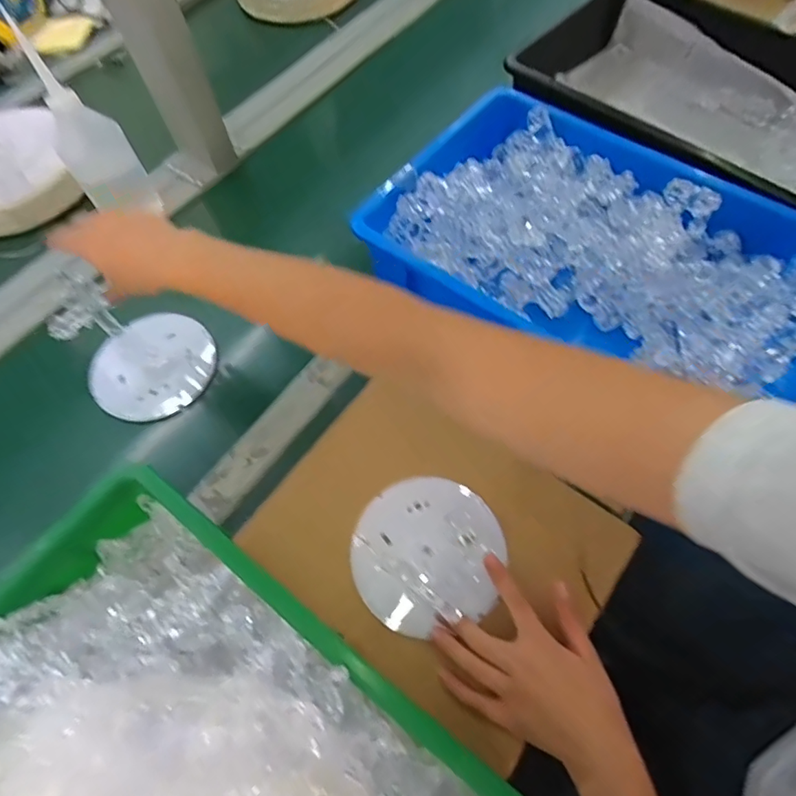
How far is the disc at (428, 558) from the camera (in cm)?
42.3
